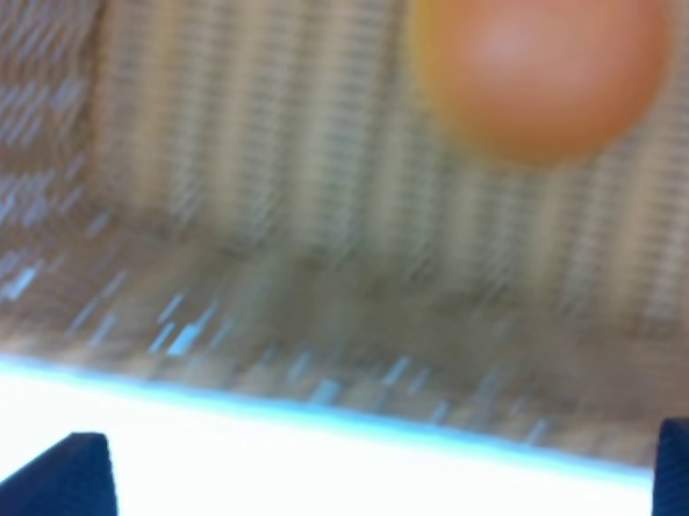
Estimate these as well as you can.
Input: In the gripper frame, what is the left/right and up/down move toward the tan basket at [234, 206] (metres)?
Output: Left by 0.046 m; up by 0.009 m
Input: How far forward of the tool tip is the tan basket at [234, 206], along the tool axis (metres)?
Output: Approx. 0.125 m
